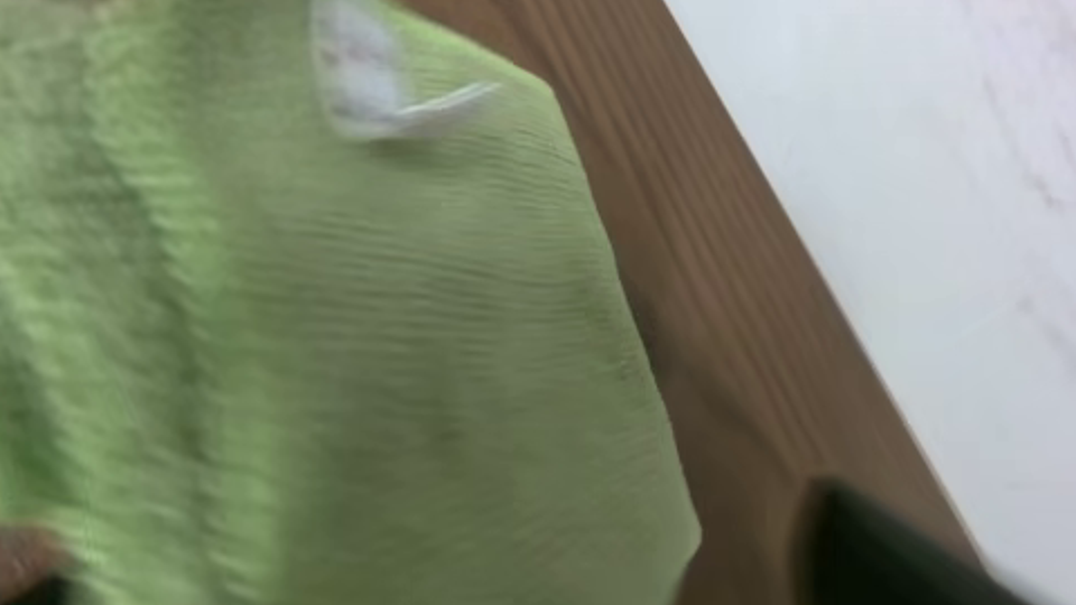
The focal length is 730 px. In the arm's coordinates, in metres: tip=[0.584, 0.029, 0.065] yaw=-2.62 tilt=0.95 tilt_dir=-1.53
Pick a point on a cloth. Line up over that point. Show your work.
Cloth: pixel (252, 334)
Spot straight below the gripper: (324, 514)
Gap right in the picture ≈ -0.020 m
Gap up in the picture ≈ 0.036 m
Picture right, in the arm's axes = (cos(yaw), sin(yaw)) = (cos(-2.62), sin(-2.62)) = (-0.867, -0.498)
Picture up, in the arm's axes = (-sin(yaw), cos(yaw)) = (0.498, -0.867)
Move = gap right * picture right + gap up * picture up = -0.020 * (-0.867, -0.498) + 0.036 * (0.498, -0.867) = (0.035, -0.021) m
New position = tip + move = (0.584, 0.029) + (0.035, -0.021) = (0.619, 0.008) m
Distance to move = sqrt(0.035^2 + (-0.021)^2) = 0.041 m
Already lined up (within 0.02 m)? 0.041 >= 0.02, so no
